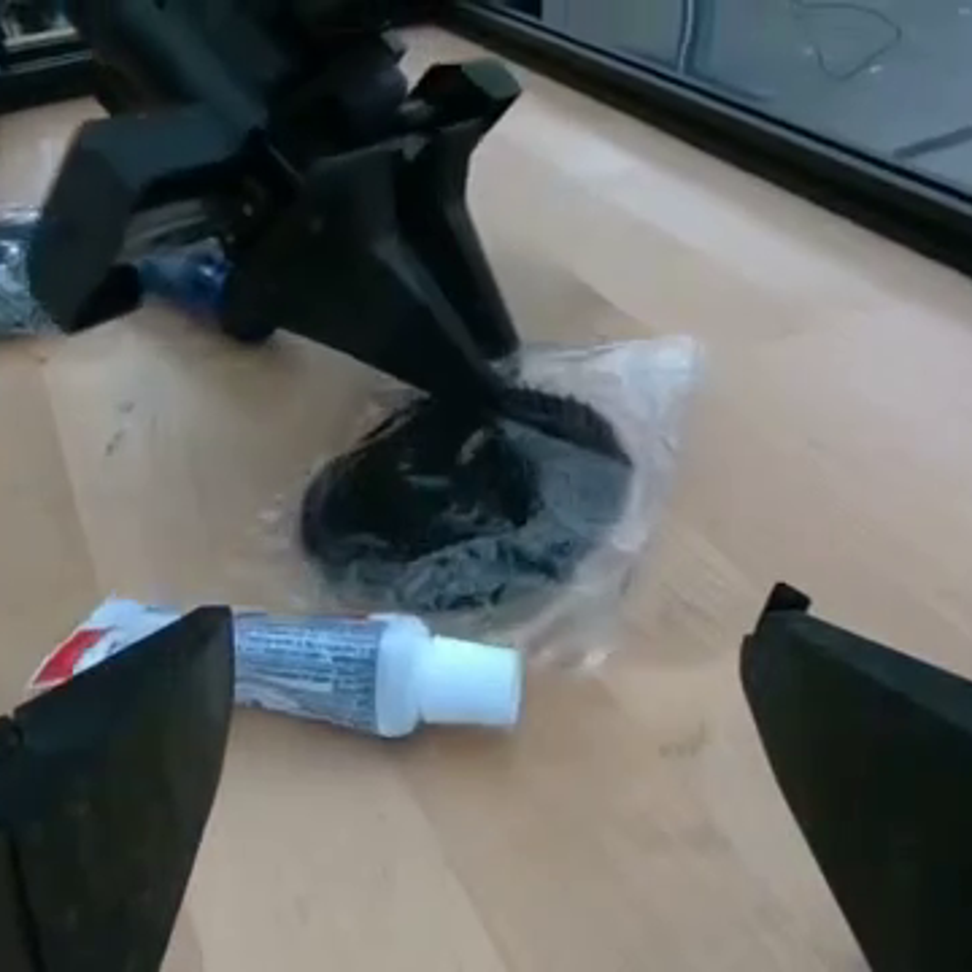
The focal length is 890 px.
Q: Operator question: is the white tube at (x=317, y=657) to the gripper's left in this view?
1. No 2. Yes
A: 2
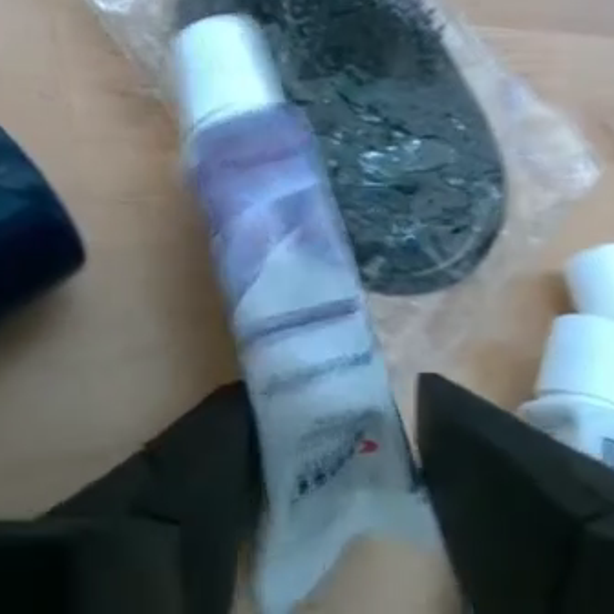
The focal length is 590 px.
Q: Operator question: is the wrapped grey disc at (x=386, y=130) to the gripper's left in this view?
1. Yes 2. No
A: 2
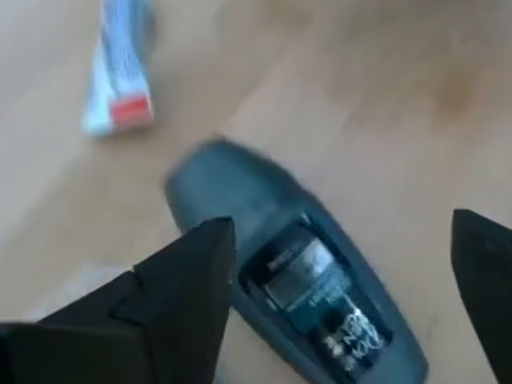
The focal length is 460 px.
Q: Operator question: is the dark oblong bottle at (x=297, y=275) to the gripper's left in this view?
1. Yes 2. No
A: 1
